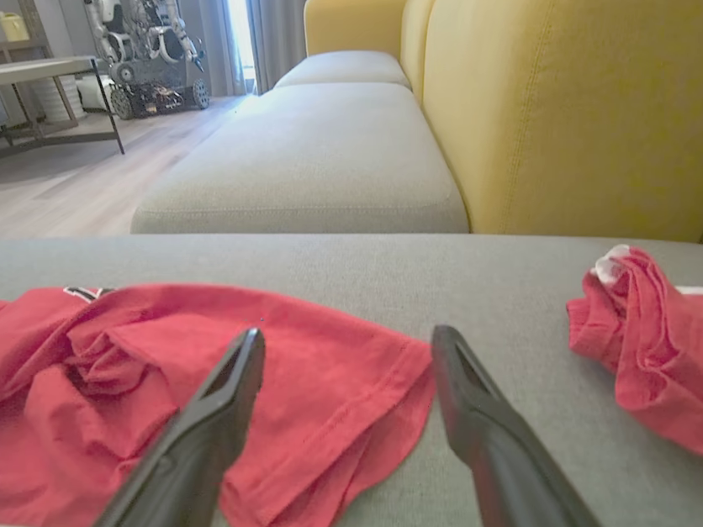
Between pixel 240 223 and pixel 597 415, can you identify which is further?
pixel 240 223

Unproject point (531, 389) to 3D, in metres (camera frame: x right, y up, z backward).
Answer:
(0.113, -0.079, -0.255)

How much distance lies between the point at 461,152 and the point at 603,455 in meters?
0.64

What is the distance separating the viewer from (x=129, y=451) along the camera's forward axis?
20.1 cm

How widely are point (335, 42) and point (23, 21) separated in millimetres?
1970

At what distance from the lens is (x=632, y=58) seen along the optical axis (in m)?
0.48

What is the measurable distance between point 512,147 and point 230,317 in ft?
1.51

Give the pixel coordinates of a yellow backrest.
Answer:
(603,97)

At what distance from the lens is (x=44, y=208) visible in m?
1.61

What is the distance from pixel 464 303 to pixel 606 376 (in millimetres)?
110

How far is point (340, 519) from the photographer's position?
0.19 meters

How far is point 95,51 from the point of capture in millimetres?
3361

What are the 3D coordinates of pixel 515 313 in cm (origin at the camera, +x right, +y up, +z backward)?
(12.8, -4.0, -32.3)

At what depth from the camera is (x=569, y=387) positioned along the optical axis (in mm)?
256

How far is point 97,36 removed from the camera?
10.446 feet

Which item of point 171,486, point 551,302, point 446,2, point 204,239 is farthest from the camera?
point 446,2

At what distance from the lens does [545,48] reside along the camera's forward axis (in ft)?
1.64

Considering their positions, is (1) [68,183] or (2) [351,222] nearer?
(2) [351,222]
